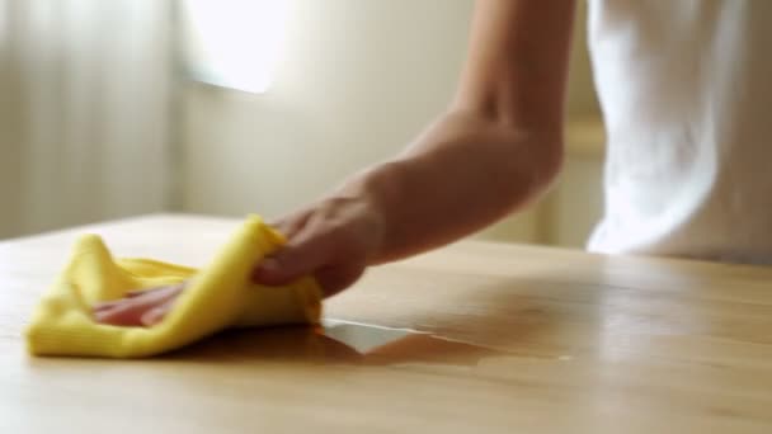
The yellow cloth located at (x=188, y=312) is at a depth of 38.4 inches.
